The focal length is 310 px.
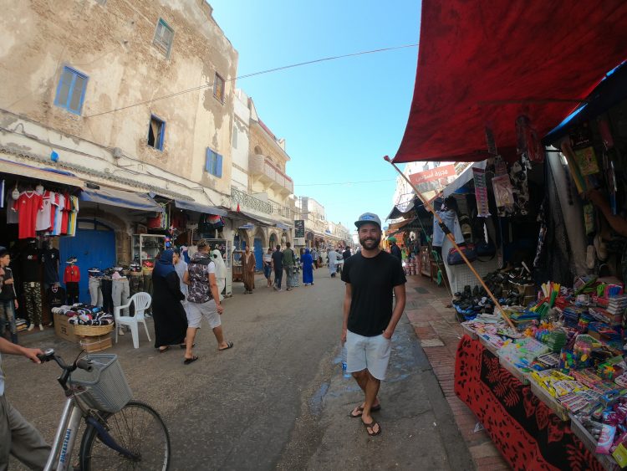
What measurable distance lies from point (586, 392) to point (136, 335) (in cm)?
623

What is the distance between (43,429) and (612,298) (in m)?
5.16

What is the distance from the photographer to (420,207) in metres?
7.64

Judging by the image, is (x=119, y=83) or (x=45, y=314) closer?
(x=45, y=314)

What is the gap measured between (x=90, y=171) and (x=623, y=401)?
412 inches

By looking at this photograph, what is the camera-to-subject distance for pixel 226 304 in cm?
982

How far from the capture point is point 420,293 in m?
9.75

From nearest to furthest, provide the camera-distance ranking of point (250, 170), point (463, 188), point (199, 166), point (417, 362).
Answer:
point (417, 362)
point (463, 188)
point (199, 166)
point (250, 170)

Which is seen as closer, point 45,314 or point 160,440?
point 160,440

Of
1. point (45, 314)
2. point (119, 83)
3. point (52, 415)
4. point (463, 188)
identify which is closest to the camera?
point (52, 415)

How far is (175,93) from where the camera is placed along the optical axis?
38.2 ft

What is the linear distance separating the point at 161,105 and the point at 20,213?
6.89 m

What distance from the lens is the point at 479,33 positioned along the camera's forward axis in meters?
2.11

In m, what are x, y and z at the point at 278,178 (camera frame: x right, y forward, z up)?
(-2.81, 25.16, 4.61)

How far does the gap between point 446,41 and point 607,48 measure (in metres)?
1.34

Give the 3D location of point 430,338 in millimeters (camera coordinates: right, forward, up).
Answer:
(1983, 5281, -1749)

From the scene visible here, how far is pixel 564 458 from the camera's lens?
159 cm

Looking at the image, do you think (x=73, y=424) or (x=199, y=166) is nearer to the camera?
(x=73, y=424)

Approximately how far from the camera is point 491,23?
204 centimetres

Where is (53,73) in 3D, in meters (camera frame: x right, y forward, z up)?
(-6.31, 7.52, 3.93)

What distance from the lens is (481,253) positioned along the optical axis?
18.0 feet

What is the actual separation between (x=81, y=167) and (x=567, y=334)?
10.2m

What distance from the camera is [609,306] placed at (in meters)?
2.36
